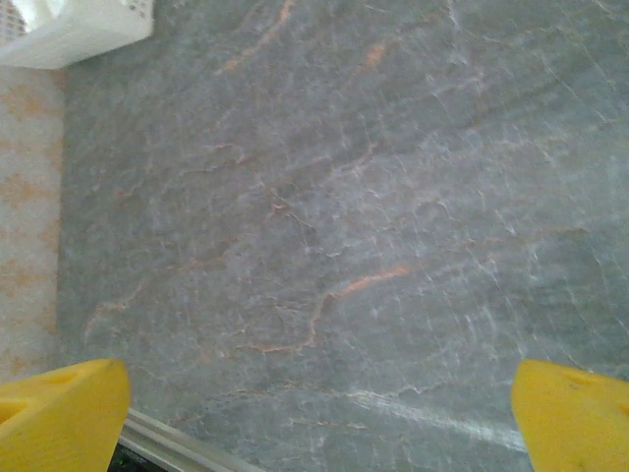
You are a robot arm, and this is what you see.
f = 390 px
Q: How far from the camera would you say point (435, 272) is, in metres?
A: I'd estimate 0.266 m.
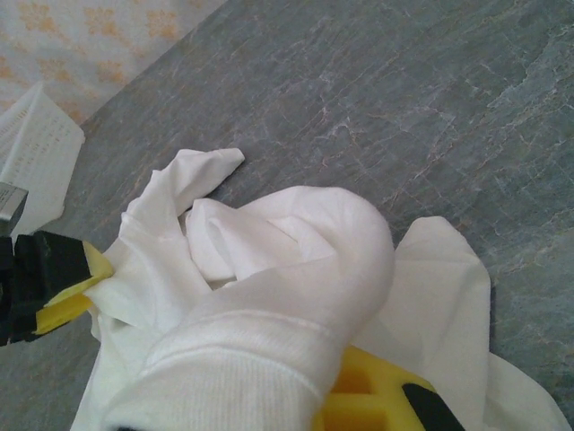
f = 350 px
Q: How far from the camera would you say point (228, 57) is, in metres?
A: I'd estimate 0.474 m.
